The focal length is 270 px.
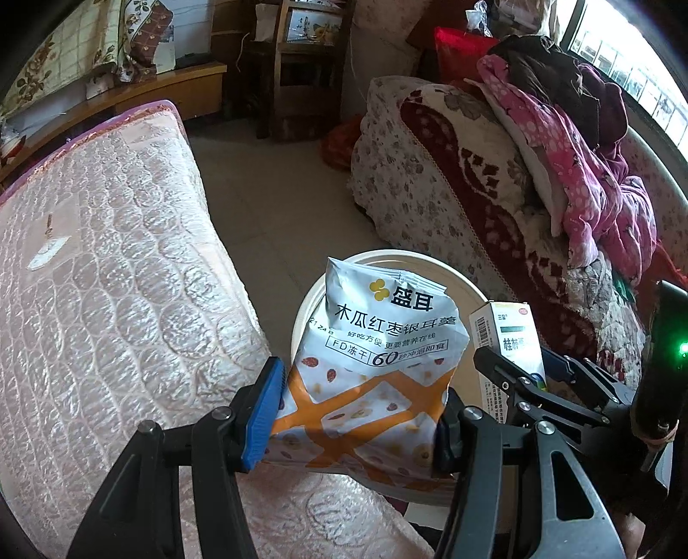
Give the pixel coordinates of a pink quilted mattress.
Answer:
(108, 280)

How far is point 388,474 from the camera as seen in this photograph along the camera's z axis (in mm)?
76

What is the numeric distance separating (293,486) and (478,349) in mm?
145

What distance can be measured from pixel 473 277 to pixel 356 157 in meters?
0.532

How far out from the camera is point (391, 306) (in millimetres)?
139

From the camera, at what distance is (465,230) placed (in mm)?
513

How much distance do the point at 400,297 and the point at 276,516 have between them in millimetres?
137

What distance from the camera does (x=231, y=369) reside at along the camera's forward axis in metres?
0.135

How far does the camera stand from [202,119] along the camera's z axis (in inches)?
41.91

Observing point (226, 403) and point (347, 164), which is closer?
point (226, 403)

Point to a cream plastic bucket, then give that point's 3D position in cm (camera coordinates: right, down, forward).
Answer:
(430,260), at (11.5, -4.6, 33.3)

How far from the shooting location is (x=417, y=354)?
11.2cm

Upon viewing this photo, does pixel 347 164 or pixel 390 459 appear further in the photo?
pixel 347 164

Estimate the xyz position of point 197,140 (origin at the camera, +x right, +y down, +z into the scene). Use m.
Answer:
(-0.746, -0.792, 1.027)

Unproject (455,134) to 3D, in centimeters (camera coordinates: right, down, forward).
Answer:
(23.3, -33.3, 43.8)

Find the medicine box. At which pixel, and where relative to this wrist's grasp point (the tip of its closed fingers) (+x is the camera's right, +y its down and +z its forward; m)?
[512,340], offset (0.121, -0.003, 0.028)

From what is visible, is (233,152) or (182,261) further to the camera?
(233,152)

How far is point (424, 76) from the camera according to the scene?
37.63 inches

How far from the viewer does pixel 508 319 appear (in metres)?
0.167

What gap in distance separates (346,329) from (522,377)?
10.8 centimetres
